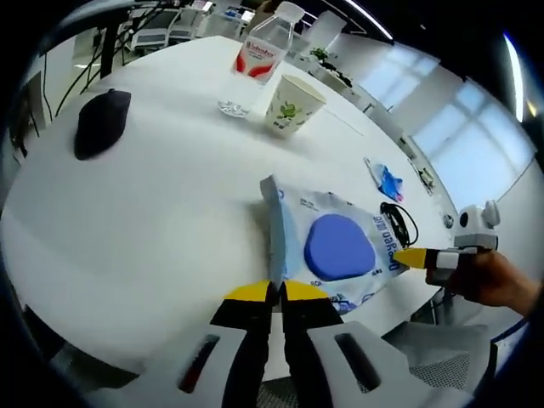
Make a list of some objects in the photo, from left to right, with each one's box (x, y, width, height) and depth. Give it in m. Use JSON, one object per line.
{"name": "paper cup", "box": [265, 75, 61, 63], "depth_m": 0.203}
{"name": "green potted plant", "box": [309, 48, 20, 14], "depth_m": 2.588}
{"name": "black coiled cable", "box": [380, 202, 39, 46], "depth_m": 0.318}

